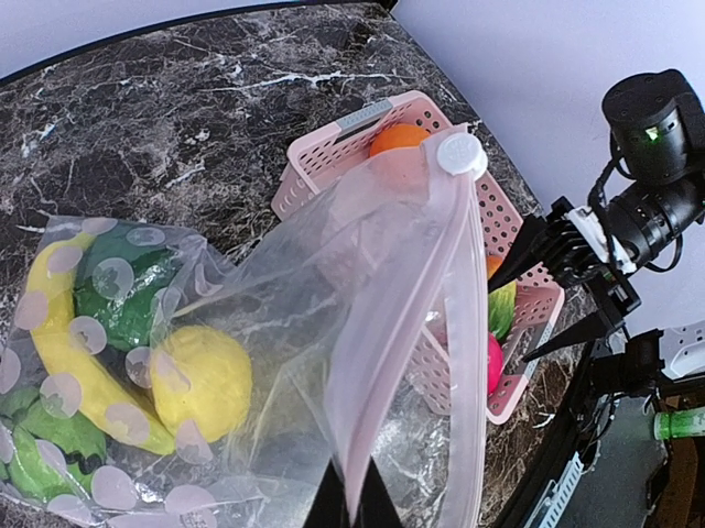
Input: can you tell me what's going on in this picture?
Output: a clear plastic bag with toy-like produce in it is being held up over a dark marbled surface, with a pink basket of more produce behind it and a black robot arm on the right.
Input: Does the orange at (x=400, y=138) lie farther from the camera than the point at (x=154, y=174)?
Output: yes
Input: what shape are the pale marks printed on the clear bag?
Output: round dots
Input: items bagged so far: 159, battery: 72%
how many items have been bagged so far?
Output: 159 items have been bagged so far.
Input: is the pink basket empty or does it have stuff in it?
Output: it has some colorful produce in it.
